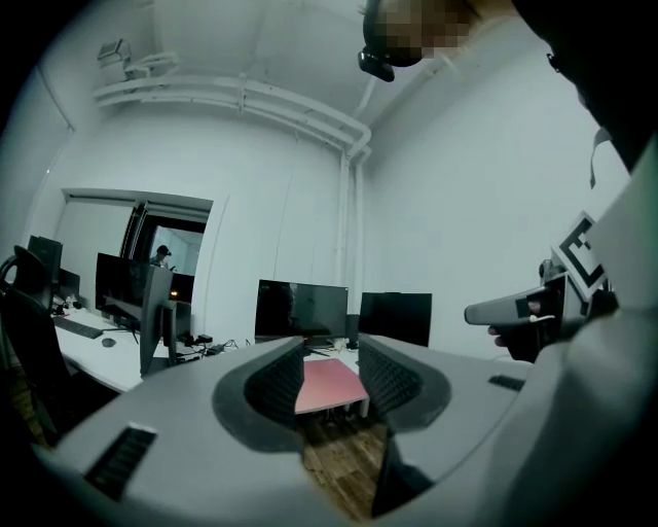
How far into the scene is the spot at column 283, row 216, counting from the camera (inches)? 48.2 in
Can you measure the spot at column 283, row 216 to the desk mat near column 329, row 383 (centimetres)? 119.0 cm
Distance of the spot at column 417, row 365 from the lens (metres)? 0.054 m
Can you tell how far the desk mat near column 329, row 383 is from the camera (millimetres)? 597 mm
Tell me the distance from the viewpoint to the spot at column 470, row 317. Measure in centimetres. 16.1 cm
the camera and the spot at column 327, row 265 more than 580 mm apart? yes
